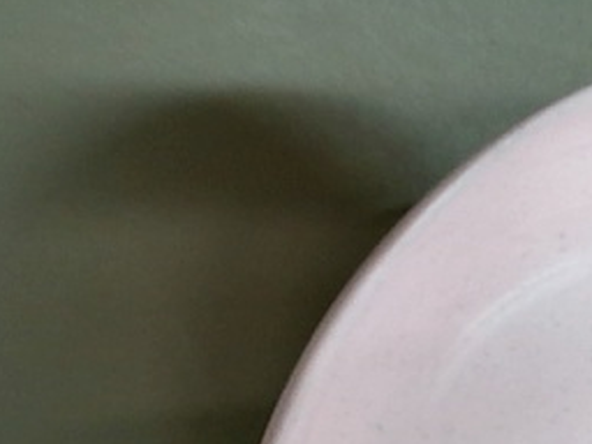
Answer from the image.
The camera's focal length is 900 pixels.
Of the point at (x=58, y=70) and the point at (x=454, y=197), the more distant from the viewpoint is the point at (x=58, y=70).
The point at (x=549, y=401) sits 18.1 cm from the camera.
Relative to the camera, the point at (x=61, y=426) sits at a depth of 23.3 cm.
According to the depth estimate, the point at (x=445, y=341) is 16.8 cm from the camera.
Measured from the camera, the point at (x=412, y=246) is 15.9 cm away.
